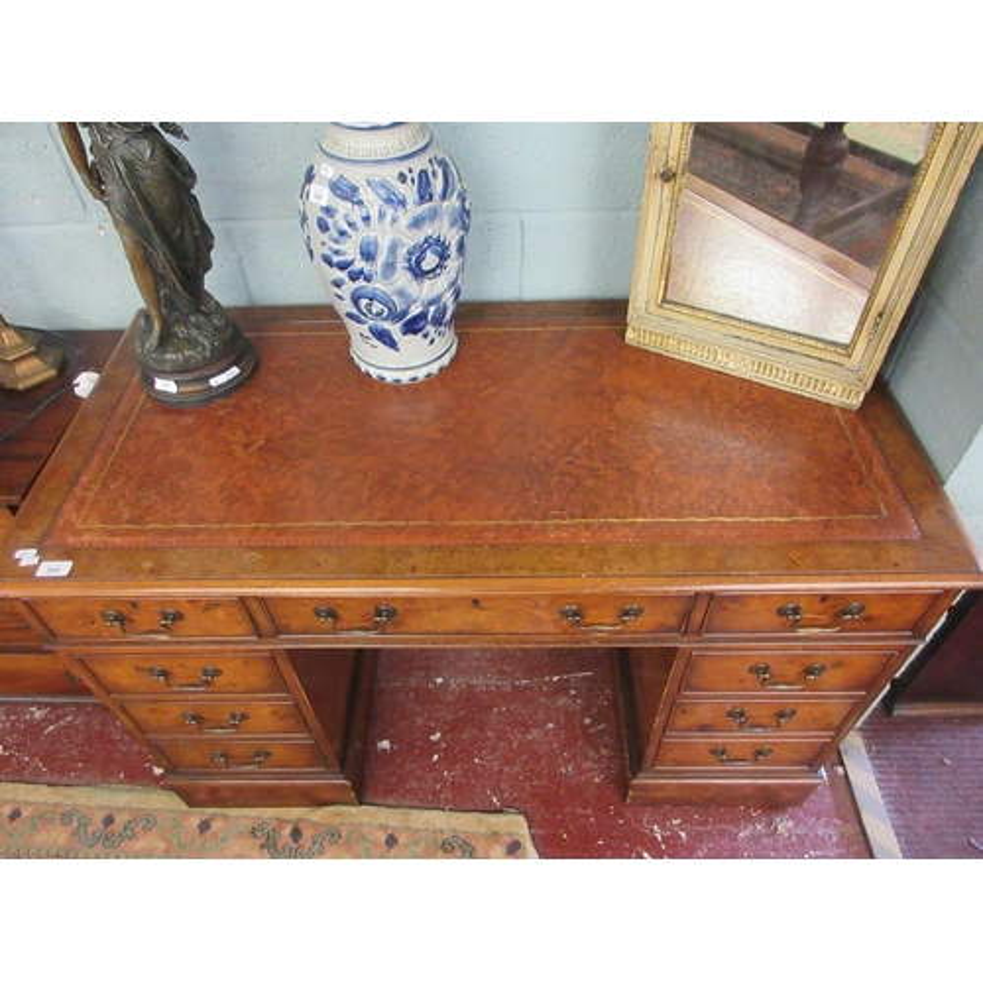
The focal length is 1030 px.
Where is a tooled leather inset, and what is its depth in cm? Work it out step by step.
Location: (484, 457)
Opposite edges: (89, 462), (879, 451)
Size in pixels = √((879 - 89)² + (462 - 451)²) = 790 px
Actual size ≈ 109.9 cm
Distance = focal length · actual size / size in pixels = 1030 · 109.9 / 790 = 143.3 cm
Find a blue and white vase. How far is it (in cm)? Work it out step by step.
Location: (388, 244)
Opposite edges: (368, 124), (409, 382)
Size in pixels = √((409 - 368)² + (382 - 124)²) = 261 px
Actual size ≈ 34.6 cm
Distance = focal length · actual size / size in pixels = 1030 · 34.6 / 261 = 136.5 cm
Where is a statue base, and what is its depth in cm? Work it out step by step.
Location: (193, 356)
Opposite edges: (138, 360), (254, 350)
Size in pixels = √((254 - 138)² + (360 - 350)²) = 116 px
Actual size ≈ 17.0 cm
Distance = focal length · actual size / size in pixels = 1030 · 17.0 / 116 = 150.9 cm
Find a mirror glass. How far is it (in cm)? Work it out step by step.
Location: (791, 221)
Opposite edges: (665, 291), (932, 136)
Size in pixels = √((932 - 665)² + (291 - 136)²) = 309 px
Actual size ≈ 41.8 cm
Distance = focal length · actual size / size in pixels = 1030 · 41.8 / 309 = 139.3 cm
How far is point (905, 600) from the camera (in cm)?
133.5
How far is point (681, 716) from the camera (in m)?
1.568
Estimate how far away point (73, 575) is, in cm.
132.6
